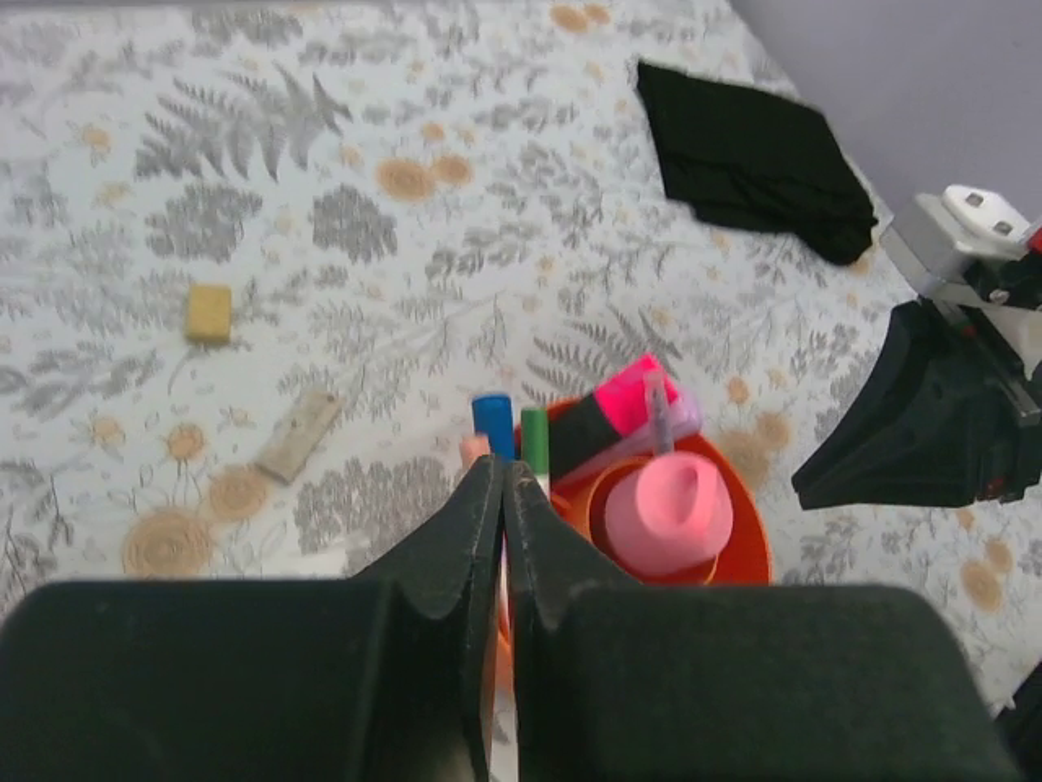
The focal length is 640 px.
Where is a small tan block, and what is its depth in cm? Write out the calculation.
Pixel: (207, 321)
Endpoints: (188, 314), (230, 314)
Apparent size = 230 − 188 = 42 px
True size ≈ 2.2 cm
Depth = focal length × true size / apparent size = 640 × 2.2 / 42 = 33.5 cm
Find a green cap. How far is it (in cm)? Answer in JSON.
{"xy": [533, 416], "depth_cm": 28.2}
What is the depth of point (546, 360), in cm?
43.2
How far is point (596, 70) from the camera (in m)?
0.590
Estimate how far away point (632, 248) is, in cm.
50.6
